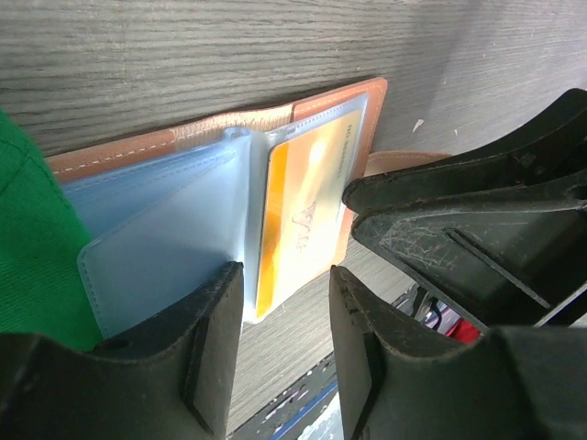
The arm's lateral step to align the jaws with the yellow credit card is 0.4 inches to the right.
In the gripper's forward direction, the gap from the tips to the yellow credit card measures 1.2 inches.
